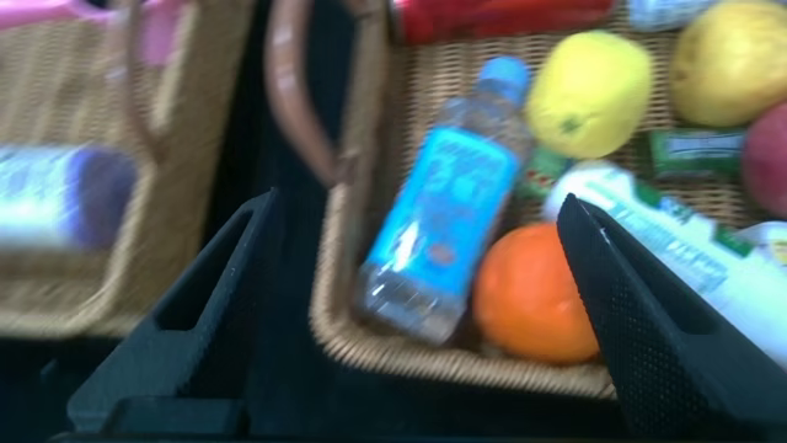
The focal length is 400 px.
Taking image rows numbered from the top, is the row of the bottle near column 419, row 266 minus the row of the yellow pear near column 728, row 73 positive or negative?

Positive.

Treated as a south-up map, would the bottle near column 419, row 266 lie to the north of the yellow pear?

Yes.

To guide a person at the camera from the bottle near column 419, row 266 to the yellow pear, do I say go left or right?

Right.

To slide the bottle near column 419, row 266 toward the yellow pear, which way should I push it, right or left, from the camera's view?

Right.

